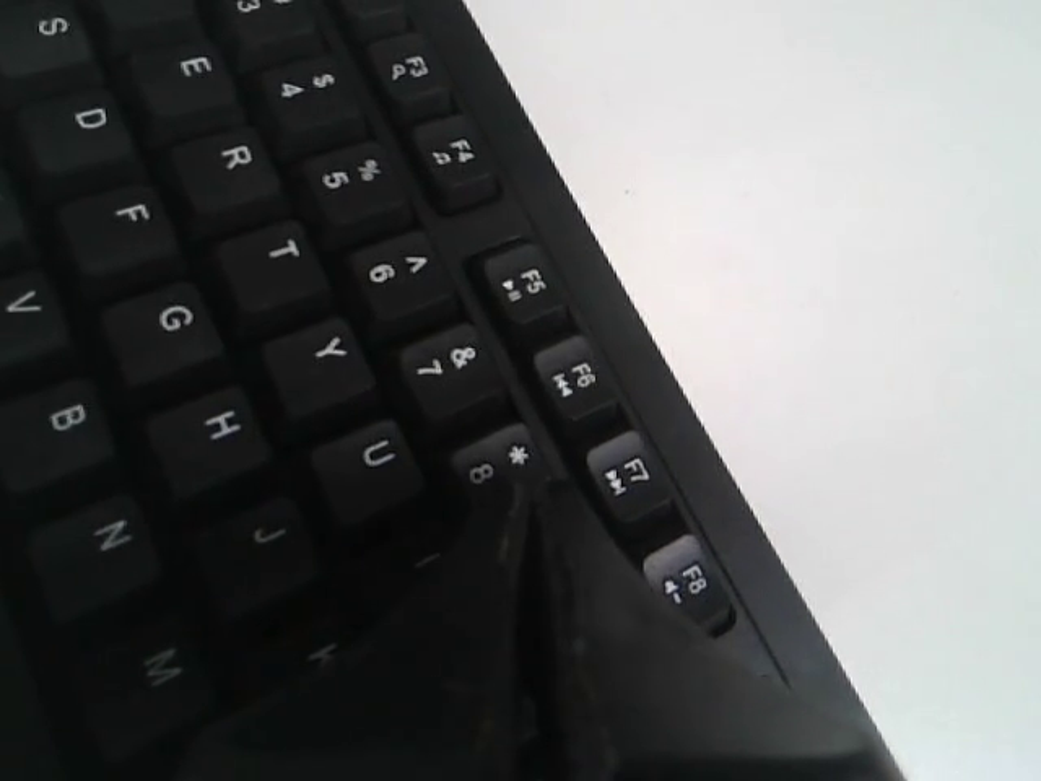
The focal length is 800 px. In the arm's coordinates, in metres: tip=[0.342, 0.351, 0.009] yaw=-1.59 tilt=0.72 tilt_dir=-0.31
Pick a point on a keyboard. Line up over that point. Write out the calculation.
Keyboard: at (313, 300)
Going straight down, the gripper lands at: (522, 584)
Offset right in the image ≈ -0.035 m
Offset up in the image ≈ 0.044 m
Image right, in the arm's axes = (cos(yaw), sin(yaw)) = (cos(-1.59), sin(-1.59)) = (-0.019, -1.000)
Image up, in the arm's axes = (-sin(yaw), cos(yaw)) = (1.000, -0.019)
Move = offset right * image right + offset up * image up = -0.035 * (-0.019, -1.000) + 0.044 * (1.000, -0.019) = (0.045, 0.034) m
New position = tip + move = (0.342, 0.351) + (0.045, 0.034) = (0.387, 0.385) m
Distance to move = sqrt(0.045^2 + 0.034^2) = 0.056 m
Lined up to begin with (within 0.02 m)? 0.056 >= 0.02, so no
